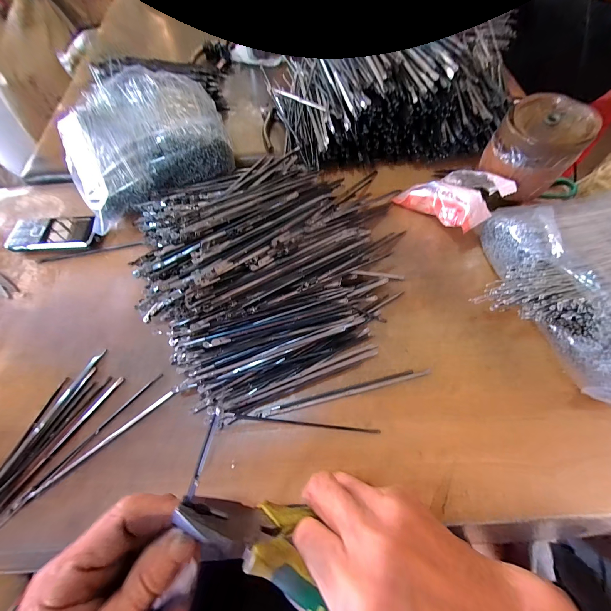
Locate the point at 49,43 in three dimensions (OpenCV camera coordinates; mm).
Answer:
(-1057, -1079, 1065)

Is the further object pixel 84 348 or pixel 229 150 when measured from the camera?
pixel 229 150

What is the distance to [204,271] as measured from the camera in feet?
0.78

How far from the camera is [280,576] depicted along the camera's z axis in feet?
0.45

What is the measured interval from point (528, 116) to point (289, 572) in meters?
0.45

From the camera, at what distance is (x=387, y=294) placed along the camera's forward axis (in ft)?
1.03

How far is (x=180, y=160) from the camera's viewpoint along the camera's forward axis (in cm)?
36.8

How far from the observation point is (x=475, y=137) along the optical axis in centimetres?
36.5

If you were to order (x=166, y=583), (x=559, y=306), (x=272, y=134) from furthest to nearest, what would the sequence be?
(x=272, y=134) > (x=559, y=306) > (x=166, y=583)

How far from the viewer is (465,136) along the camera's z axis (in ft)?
1.20

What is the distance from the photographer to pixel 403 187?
391mm

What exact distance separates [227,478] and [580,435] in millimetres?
339

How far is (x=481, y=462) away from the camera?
0.24 m

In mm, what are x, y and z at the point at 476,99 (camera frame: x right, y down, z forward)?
(227, -272, 342)

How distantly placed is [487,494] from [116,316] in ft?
1.43

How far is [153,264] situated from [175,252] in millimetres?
23

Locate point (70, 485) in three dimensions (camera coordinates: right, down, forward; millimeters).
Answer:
(-233, 179, 256)

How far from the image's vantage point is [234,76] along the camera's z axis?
1.779ft

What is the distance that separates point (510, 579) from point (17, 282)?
0.57 metres

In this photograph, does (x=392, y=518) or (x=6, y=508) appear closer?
(x=392, y=518)

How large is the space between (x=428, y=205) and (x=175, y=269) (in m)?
0.32

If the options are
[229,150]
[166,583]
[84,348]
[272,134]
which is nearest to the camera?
[166,583]

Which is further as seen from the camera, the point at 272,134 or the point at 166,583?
the point at 272,134
